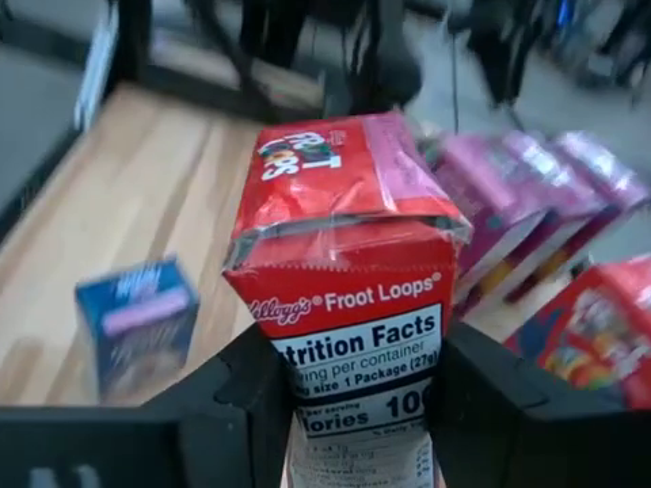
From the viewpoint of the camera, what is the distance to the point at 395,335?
0.079 metres

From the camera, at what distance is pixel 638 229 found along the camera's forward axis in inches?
99.03

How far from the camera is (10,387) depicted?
0.336 metres

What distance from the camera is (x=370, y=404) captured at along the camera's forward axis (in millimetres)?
86

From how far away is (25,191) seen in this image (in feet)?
1.531

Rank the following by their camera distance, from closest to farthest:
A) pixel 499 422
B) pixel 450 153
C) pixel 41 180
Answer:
1. pixel 499 422
2. pixel 450 153
3. pixel 41 180

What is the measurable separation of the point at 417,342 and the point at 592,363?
0.703ft

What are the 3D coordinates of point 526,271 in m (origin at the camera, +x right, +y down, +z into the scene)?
(0.142, 0.020, 0.313)

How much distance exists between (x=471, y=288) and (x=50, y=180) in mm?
467

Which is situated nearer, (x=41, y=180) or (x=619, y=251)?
(x=41, y=180)

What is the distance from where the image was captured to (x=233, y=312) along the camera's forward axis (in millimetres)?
449

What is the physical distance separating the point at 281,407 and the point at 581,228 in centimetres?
29.6

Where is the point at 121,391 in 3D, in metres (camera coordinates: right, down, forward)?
(-0.165, 0.119, 0.345)

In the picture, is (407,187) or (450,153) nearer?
(407,187)

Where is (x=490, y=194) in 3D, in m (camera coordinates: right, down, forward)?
(0.090, -0.027, 0.242)

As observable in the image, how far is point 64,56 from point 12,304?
1.437 ft

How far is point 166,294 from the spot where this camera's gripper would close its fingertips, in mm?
227

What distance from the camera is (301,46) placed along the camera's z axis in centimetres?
99.9

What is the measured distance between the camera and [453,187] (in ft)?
0.847

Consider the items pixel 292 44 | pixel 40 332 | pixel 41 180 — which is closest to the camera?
pixel 40 332

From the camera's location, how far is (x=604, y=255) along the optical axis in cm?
220.8

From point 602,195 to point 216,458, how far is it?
32.2cm

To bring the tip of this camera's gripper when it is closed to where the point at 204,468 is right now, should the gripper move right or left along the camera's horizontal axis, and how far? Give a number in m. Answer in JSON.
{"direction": "left", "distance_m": 0.018}

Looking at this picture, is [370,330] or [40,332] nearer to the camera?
[370,330]

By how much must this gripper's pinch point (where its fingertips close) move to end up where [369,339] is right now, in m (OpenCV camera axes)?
(0.002, -0.002, -0.031)

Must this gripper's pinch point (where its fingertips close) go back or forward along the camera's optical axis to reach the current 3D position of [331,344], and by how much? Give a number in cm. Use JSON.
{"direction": "back", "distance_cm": 3.1}

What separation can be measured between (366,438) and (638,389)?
0.665 ft
